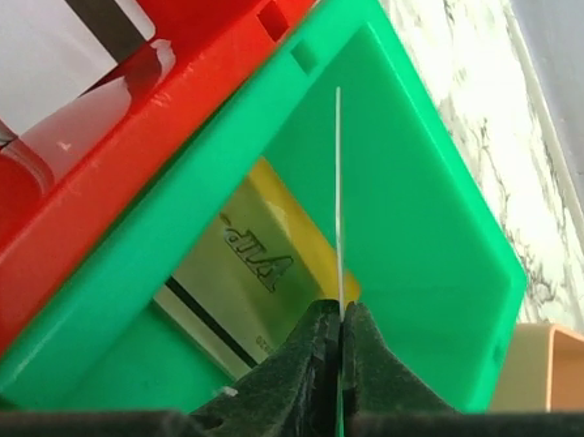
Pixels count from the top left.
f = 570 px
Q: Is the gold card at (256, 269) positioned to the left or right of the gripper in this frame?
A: Left.
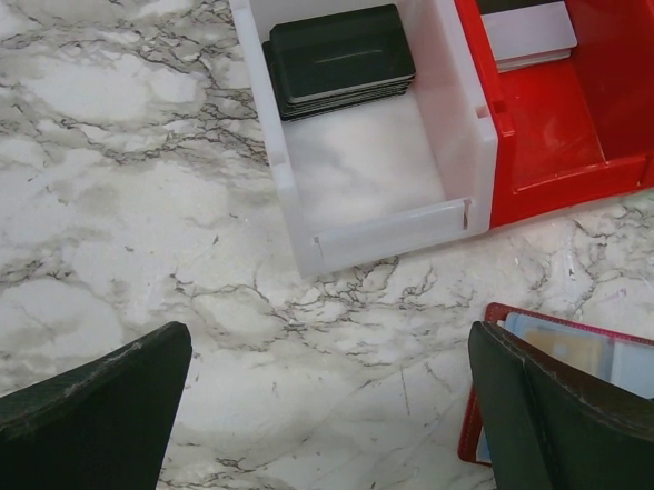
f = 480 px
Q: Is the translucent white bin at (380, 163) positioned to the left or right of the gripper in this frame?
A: Right.
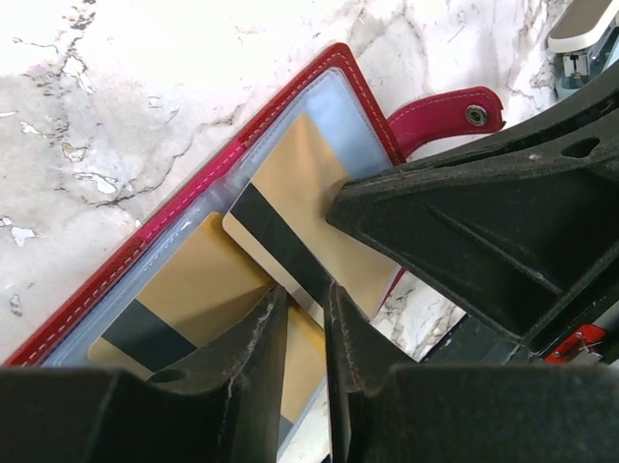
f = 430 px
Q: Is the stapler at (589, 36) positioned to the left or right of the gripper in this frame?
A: Right.
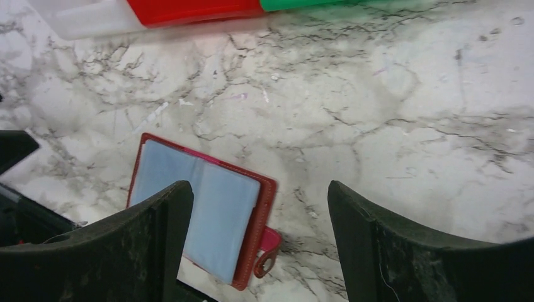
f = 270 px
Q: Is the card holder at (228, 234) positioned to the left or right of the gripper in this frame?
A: Left.
